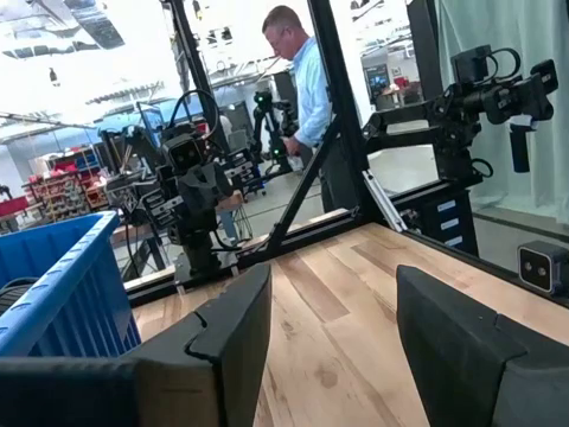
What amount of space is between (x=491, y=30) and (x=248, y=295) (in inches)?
119.39

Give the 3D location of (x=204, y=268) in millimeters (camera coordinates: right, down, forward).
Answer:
(-158, 110, 771)

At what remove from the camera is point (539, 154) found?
259.6 centimetres

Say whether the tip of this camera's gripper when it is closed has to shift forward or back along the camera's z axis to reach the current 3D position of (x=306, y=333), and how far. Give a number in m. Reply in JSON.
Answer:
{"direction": "forward", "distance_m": 0.380}

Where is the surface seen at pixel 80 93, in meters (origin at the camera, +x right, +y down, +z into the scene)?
(-2.621, -1.546, 5.058)

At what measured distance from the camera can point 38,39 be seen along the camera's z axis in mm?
4881

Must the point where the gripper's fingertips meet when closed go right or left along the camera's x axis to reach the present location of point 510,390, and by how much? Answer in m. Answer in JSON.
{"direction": "right", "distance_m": 0.018}

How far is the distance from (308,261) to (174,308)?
255mm

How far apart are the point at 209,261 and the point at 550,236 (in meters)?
2.46

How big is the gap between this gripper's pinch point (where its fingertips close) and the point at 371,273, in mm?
509

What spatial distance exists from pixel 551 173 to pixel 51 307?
121.13 inches

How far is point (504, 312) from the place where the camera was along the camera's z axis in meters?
0.41

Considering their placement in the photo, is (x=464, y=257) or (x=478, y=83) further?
(x=478, y=83)

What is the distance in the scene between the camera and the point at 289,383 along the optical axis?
15.94 inches

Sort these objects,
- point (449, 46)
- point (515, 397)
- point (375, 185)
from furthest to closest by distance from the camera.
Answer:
point (449, 46) → point (375, 185) → point (515, 397)

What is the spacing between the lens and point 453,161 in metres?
0.85

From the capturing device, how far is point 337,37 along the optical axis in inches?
29.66

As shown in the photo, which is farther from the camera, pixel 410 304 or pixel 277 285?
pixel 277 285

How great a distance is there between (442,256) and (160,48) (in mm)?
5331

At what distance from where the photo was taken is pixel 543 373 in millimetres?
50

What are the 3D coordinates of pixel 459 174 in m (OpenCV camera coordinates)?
(0.404, -0.089, 0.863)

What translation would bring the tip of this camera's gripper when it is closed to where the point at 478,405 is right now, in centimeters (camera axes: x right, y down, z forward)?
(1.8, 1.3, -4.4)

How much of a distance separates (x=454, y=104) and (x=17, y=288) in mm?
799

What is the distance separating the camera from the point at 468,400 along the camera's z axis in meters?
0.07

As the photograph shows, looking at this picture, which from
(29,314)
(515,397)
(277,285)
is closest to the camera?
(515,397)

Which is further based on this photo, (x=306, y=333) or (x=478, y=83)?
(x=478, y=83)

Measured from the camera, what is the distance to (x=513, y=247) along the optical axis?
2.40m
